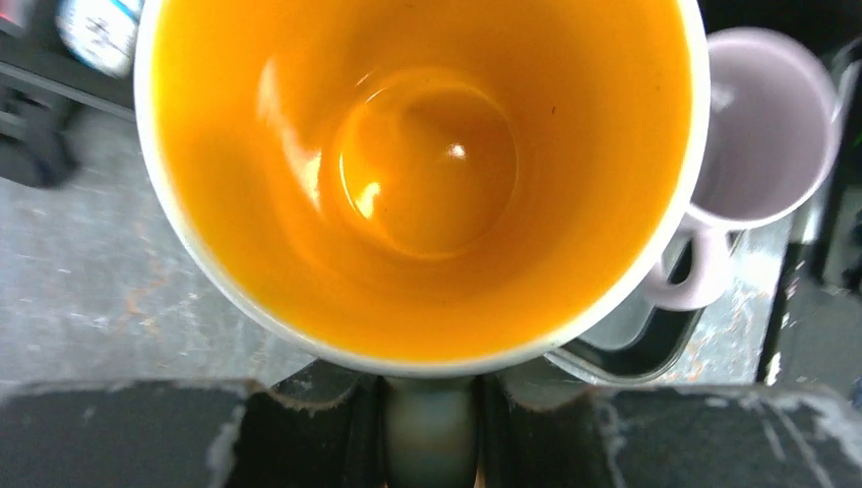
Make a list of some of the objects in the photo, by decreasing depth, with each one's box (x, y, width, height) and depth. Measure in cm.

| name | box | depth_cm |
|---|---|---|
| black plastic part | [757, 244, 105, 155] | 29.2 |
| black plastic part | [0, 85, 76, 103] | 24.5 |
| pale pink mug | [643, 27, 199, 283] | 23.0 |
| white container | [56, 0, 87, 78] | 22.5 |

